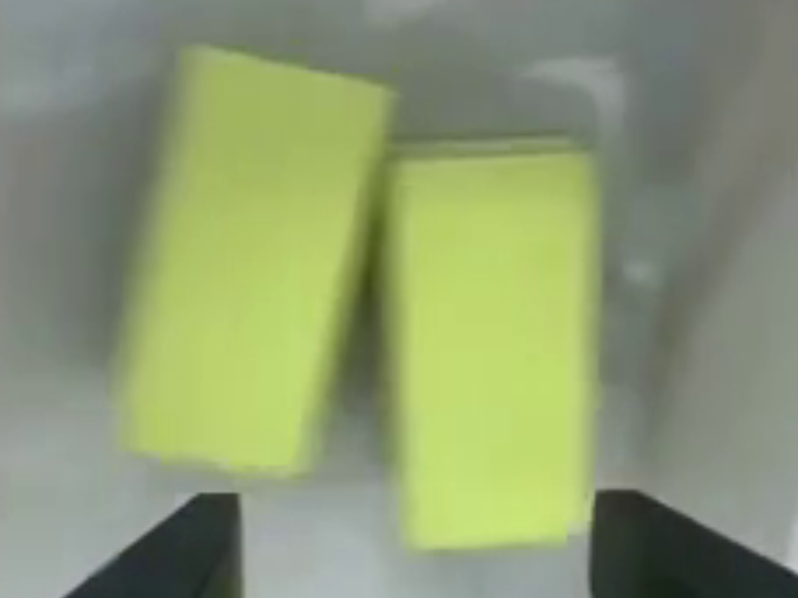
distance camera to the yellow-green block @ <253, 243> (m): 0.167
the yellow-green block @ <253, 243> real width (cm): 3.2
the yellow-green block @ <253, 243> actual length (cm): 6.0
